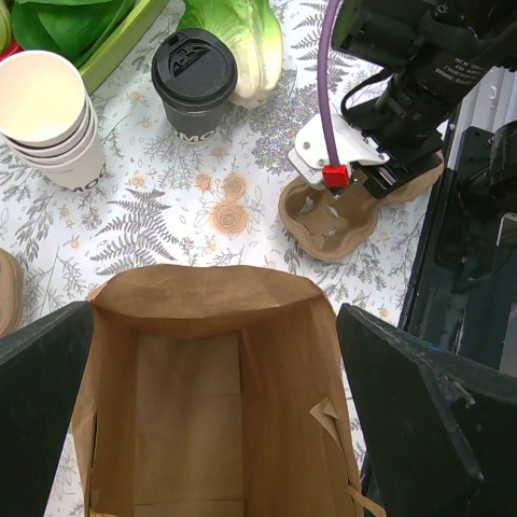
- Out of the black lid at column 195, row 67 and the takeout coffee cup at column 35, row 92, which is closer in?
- The takeout coffee cup.
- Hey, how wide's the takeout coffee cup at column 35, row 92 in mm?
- 91 mm.
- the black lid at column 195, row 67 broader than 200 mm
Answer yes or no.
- No.
